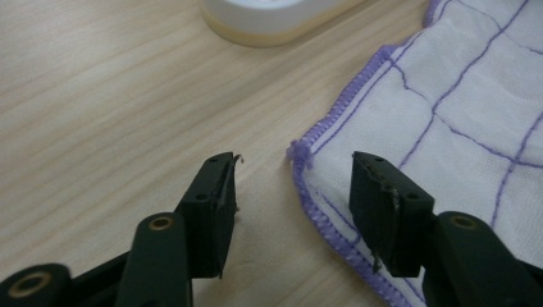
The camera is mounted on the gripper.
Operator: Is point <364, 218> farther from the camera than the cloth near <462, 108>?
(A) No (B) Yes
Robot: A
